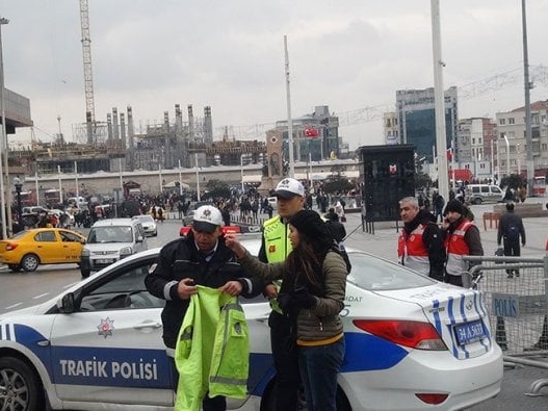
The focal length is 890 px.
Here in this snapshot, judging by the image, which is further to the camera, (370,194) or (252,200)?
(252,200)

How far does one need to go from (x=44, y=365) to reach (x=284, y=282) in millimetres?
2700

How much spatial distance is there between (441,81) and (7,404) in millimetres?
19591

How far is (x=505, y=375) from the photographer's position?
355 inches

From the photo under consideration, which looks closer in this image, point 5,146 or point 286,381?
point 286,381

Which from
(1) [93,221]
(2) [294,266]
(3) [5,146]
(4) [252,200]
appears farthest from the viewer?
(4) [252,200]

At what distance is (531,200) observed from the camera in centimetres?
6445

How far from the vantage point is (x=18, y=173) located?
70524mm

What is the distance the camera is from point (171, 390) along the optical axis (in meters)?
6.79

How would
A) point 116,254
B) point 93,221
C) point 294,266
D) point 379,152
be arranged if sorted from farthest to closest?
point 93,221
point 379,152
point 116,254
point 294,266

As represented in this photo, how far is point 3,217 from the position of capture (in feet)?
146

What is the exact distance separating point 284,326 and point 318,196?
185ft

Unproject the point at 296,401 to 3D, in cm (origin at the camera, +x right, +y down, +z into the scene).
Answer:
(15, 131, 598)

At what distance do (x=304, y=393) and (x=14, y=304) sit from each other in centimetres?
1548

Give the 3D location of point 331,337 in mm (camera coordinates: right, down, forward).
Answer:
(357, 826, 5572)

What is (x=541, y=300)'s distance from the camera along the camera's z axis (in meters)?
8.44

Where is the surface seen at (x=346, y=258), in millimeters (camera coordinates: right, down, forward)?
(480, 350, 5881)

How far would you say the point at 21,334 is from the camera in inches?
289

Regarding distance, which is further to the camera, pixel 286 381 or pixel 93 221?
pixel 93 221

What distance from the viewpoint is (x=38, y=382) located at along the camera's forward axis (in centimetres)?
738

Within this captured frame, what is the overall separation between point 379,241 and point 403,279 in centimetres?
2637

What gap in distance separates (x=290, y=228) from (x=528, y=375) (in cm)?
442

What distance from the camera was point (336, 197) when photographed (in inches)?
2642
